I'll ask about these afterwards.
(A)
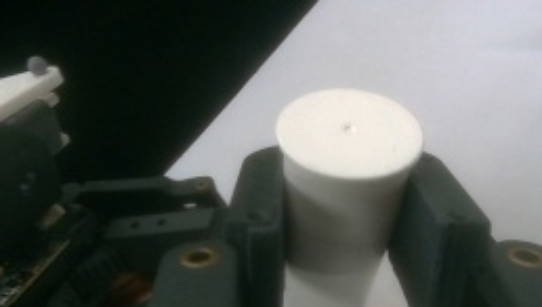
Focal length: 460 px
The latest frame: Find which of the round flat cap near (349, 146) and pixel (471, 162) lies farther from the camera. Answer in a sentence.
That's pixel (471, 162).
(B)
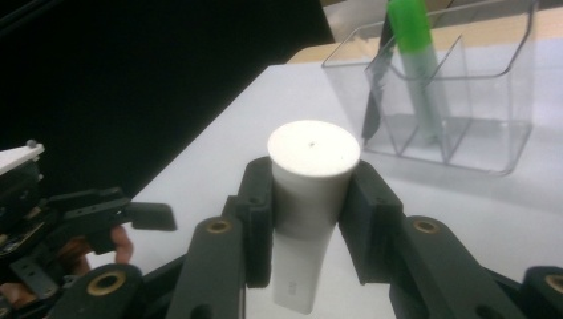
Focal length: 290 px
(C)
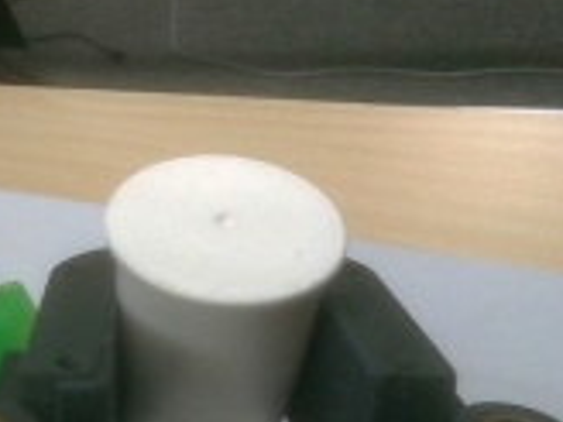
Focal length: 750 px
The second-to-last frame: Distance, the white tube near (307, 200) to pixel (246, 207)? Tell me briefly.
approx 0.9 in
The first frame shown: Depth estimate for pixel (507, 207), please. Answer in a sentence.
The camera is 7.8 in from pixel (507, 207).
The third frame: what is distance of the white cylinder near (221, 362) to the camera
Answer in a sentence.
I'd say 3.3 in.
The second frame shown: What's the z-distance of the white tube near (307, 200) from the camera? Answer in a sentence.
It's roughly 3.3 in from the lens.
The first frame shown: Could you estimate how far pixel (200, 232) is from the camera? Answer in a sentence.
It's 6.4 in away.
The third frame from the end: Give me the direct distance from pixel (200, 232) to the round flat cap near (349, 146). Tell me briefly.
Straight line: 3.6 in.
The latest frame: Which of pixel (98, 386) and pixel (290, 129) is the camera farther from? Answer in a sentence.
The more distant is pixel (290, 129).
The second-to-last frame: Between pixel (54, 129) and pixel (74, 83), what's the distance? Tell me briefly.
roughly 6.8 in
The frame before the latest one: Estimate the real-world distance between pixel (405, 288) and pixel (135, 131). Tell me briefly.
About 48.3 in, straight-line.
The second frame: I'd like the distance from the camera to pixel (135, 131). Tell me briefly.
44.4 in, roughly.
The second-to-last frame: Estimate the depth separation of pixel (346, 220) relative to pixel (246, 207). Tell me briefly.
0.8 in farther.
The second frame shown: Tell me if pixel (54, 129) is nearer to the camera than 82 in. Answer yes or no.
Yes
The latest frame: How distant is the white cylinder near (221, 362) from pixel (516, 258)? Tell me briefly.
Around 9.5 in.
